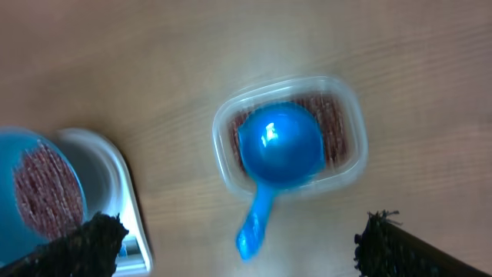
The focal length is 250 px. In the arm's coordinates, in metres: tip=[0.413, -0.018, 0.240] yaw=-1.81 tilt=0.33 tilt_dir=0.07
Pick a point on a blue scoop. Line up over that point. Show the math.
Blue scoop: at (280, 137)
Spot straight below the gripper: (262, 149)
Error right in the image ≈ 0.020 m
Error up in the image ≈ 0.014 m
Image right, in the arm's axes = (cos(yaw), sin(yaw)) = (cos(-1.81), sin(-1.81)) = (-0.237, -0.972)
Image up, in the arm's axes = (-sin(yaw), cos(yaw)) = (0.972, -0.237)
Move = error right · image right + error up · image up = 0.020 · (-0.237, -0.972) + 0.014 · (0.972, -0.237) = (0.009, -0.023) m
Goal = tip + move = (0.413, -0.018) + (0.009, -0.023) = (0.422, -0.041) m
Distance to move = √(0.009² + (-0.023)²) = 0.025 m
Lined up before moving (within 0.02 m)? 0.025 ≥ 0.02, so no
